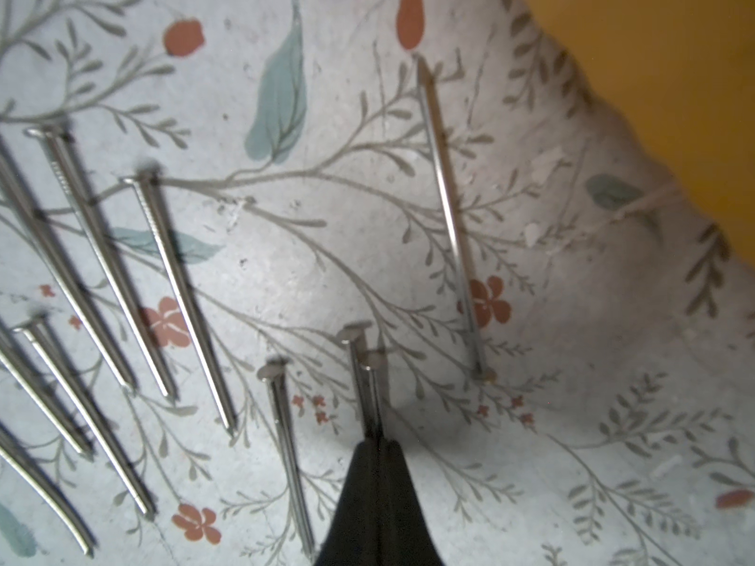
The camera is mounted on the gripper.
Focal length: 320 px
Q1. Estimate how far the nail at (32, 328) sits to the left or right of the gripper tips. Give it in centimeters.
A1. About 9.9 centimeters to the left.

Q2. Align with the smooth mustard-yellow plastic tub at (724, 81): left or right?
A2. Easy: right.

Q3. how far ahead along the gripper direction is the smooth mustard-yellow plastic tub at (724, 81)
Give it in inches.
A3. About 0.4 inches.

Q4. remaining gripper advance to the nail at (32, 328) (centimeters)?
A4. Roughly 1.0 centimeters ahead of the tips.

